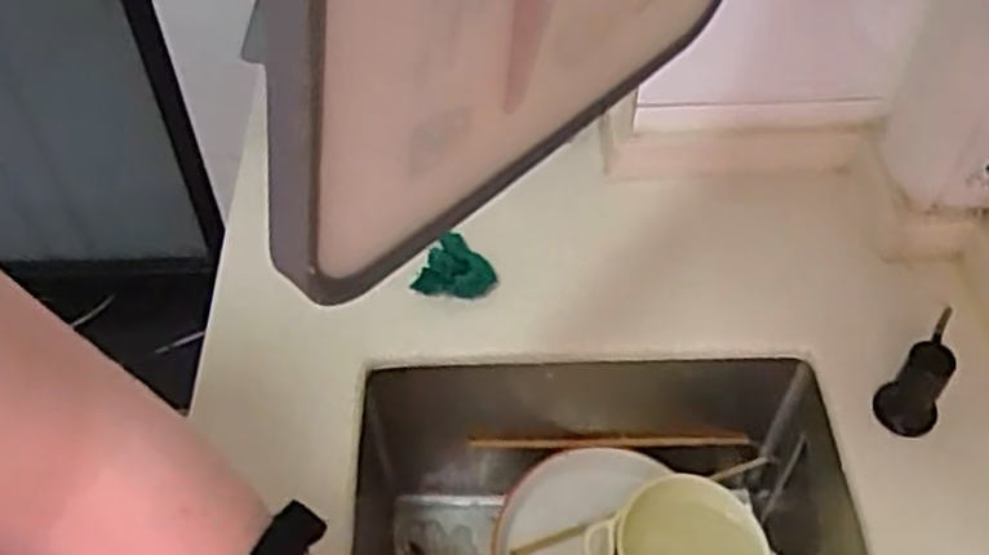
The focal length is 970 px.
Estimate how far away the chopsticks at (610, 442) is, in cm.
84.1
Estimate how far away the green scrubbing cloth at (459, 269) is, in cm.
74.9
